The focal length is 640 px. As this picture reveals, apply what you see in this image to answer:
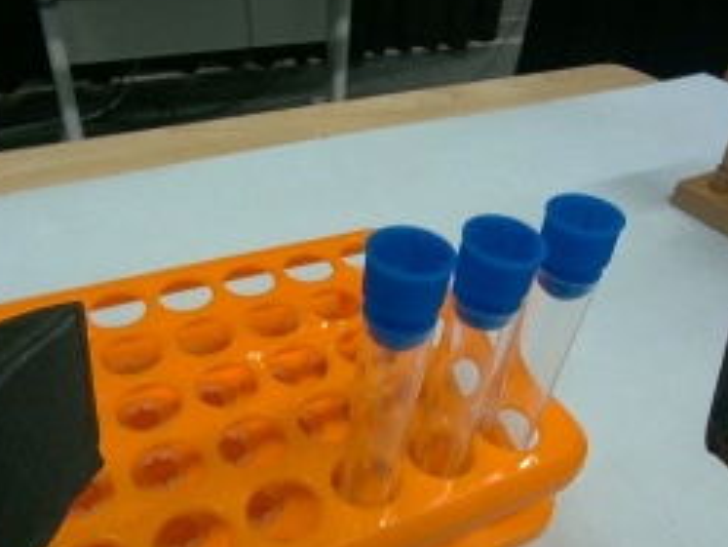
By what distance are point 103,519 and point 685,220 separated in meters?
0.36

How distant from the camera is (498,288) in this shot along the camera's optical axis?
0.402ft

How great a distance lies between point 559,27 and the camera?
4.759ft

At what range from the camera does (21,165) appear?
410mm

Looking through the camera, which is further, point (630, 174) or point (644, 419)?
point (630, 174)

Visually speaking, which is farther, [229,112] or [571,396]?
[229,112]

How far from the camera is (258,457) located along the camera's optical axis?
16.9cm

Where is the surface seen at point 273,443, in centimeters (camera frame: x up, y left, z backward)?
(-4.7, 2.5, -17.2)

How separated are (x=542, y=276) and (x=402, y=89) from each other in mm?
2184

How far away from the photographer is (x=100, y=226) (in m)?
0.33

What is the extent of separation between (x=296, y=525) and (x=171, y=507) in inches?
1.21

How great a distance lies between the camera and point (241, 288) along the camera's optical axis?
0.813 feet

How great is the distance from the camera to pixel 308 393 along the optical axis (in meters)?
0.18

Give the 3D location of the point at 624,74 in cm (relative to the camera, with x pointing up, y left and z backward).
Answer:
(19.9, -26.0, -65.4)

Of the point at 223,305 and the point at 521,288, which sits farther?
the point at 223,305

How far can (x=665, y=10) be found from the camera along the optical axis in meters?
1.21

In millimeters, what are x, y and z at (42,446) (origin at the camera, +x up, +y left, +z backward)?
(-21, 38, -73)

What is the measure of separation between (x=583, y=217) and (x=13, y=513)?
116mm

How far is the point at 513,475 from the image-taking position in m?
0.17

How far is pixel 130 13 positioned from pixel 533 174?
1.44 m

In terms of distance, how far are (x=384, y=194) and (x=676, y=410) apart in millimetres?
195

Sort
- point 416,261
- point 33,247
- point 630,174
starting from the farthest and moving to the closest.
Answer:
1. point 630,174
2. point 33,247
3. point 416,261

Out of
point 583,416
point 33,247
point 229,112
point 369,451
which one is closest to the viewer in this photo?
point 369,451
